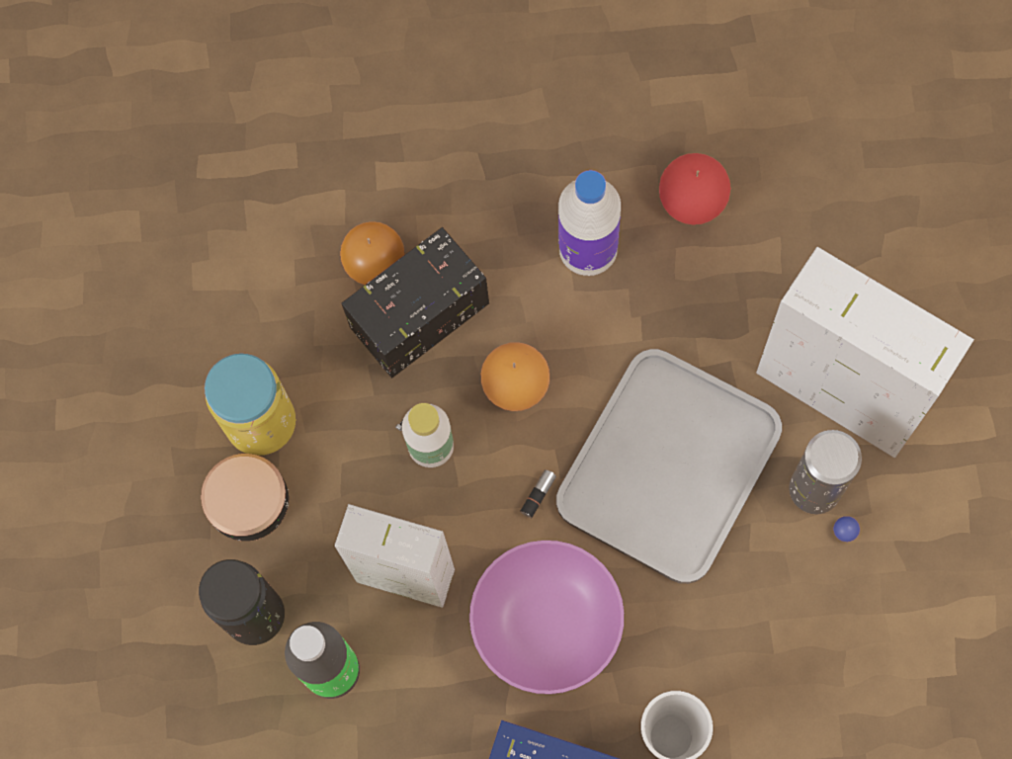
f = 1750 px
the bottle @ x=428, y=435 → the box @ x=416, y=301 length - 0.14 metres
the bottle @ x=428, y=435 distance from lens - 1.72 metres
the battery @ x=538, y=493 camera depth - 1.77 metres
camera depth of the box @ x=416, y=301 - 1.77 metres
